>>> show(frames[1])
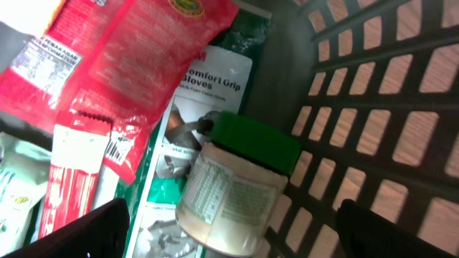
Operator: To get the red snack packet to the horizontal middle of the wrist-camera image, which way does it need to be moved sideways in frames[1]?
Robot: right
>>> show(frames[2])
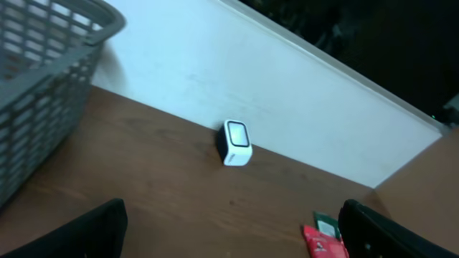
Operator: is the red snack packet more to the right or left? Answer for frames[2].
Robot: right
